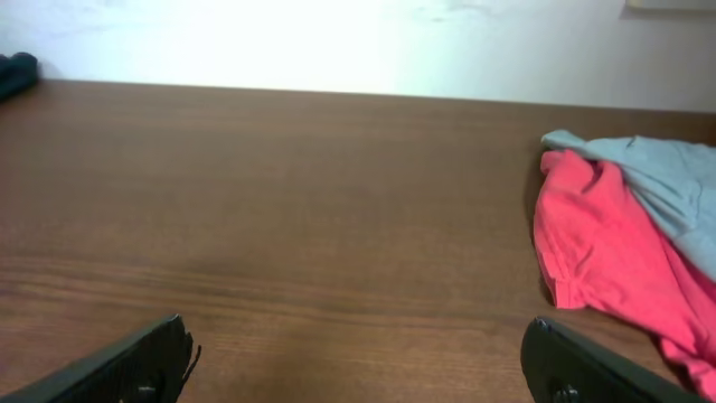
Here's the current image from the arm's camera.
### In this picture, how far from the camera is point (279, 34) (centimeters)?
53.7 cm

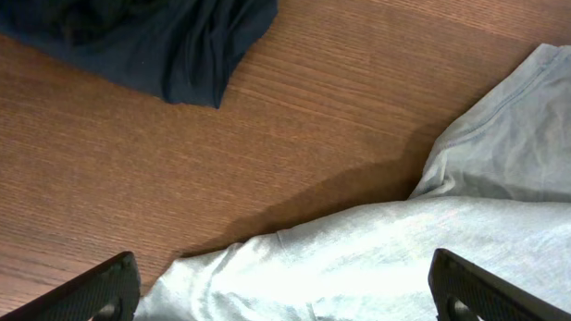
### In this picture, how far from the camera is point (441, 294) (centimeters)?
8.9 cm

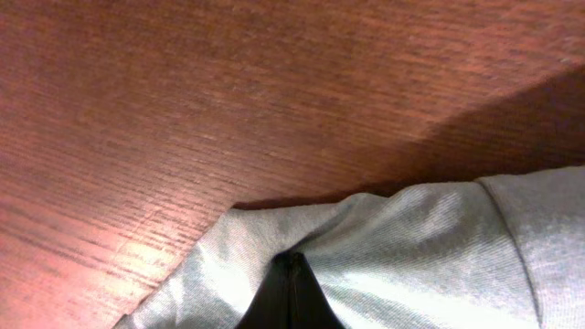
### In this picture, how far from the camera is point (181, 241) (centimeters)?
10.8 cm

